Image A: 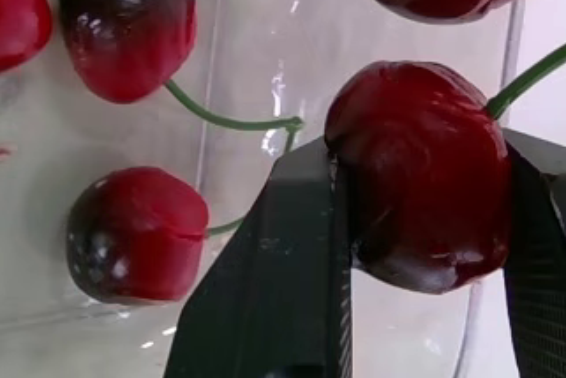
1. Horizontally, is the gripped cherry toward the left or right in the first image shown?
left
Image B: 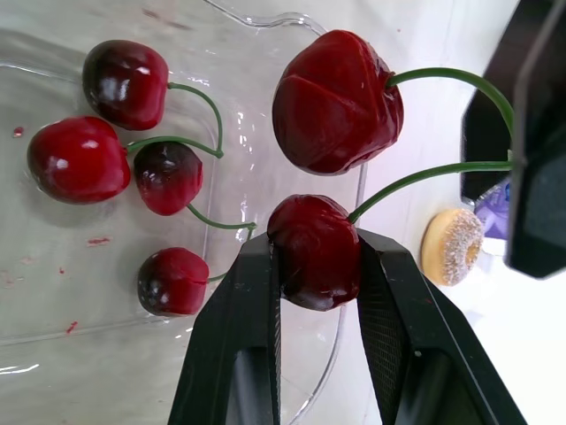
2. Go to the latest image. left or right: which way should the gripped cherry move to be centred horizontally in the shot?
right
